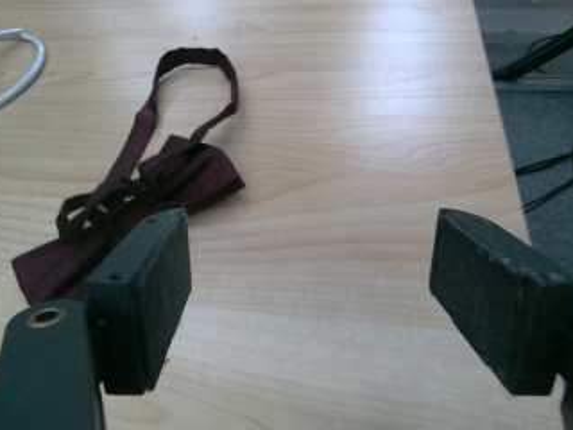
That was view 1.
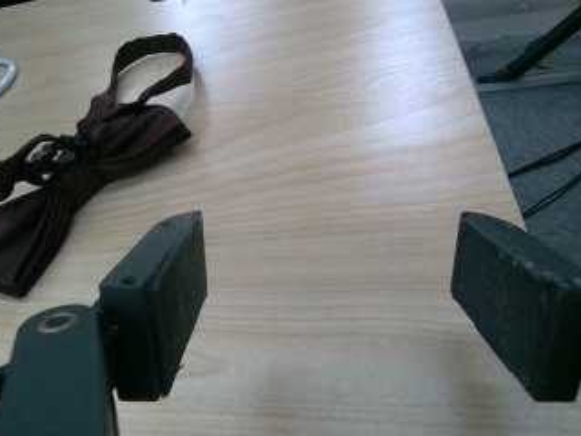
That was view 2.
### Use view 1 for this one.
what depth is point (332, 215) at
The depth is 20.4 centimetres.

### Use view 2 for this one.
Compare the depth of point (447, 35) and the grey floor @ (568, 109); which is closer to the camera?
Point (447, 35) is in front.

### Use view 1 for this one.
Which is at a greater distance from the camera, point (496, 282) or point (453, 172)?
Looks like point (453, 172).

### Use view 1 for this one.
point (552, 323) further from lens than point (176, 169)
No

